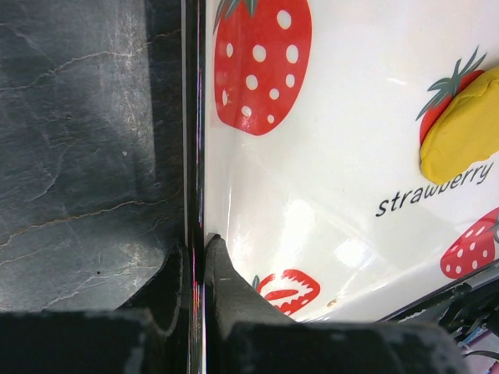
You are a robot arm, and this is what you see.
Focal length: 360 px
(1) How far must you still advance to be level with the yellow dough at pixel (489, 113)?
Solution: 7.2 cm.
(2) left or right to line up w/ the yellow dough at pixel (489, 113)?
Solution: Right for the yellow dough at pixel (489, 113).
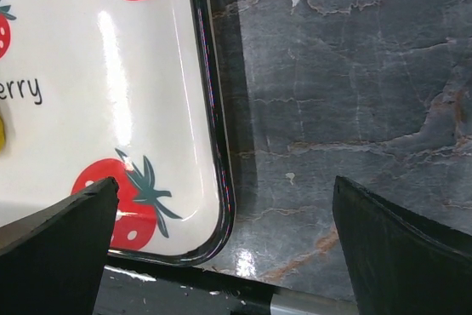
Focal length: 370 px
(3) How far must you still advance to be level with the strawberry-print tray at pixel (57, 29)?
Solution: 9.5 cm.
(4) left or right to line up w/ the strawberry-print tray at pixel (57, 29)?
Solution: Left for the strawberry-print tray at pixel (57, 29).
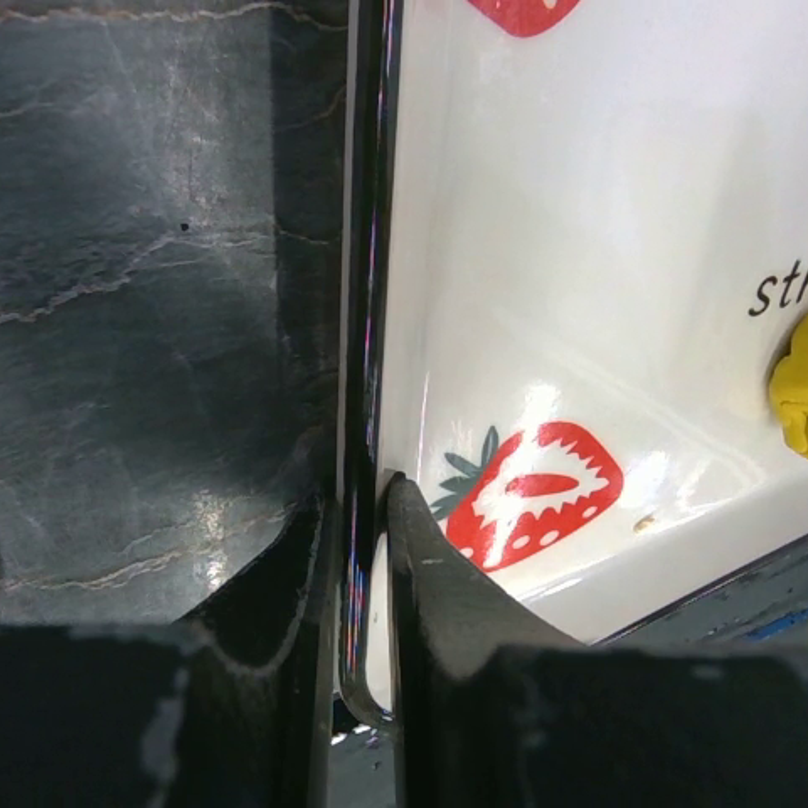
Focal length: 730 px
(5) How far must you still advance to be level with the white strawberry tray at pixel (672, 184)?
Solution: 4.9 cm.
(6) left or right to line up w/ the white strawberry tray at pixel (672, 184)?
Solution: Right for the white strawberry tray at pixel (672, 184).
